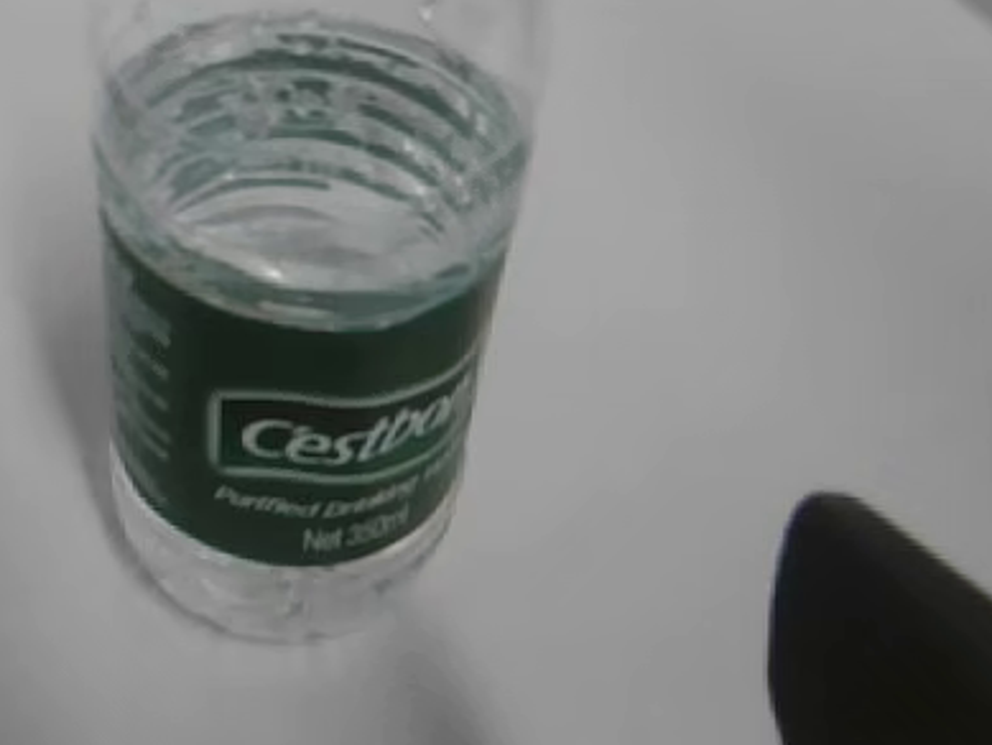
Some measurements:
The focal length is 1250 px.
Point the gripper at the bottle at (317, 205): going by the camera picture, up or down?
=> Shift up.
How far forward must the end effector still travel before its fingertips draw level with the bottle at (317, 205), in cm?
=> Roughly 4.2 cm ahead of the tips.
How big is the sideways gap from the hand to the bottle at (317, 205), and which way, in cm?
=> Looks like 0.7 cm left.
